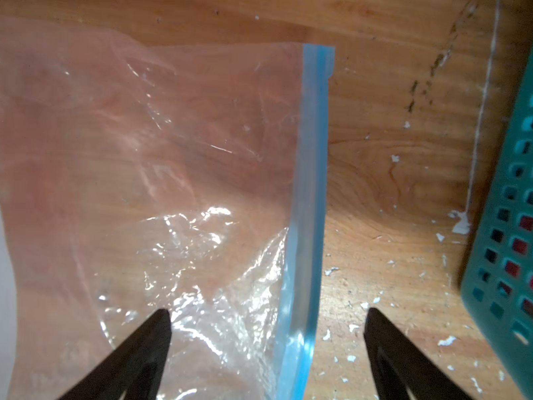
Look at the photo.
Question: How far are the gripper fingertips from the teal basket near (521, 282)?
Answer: Roughly 11.6 cm.

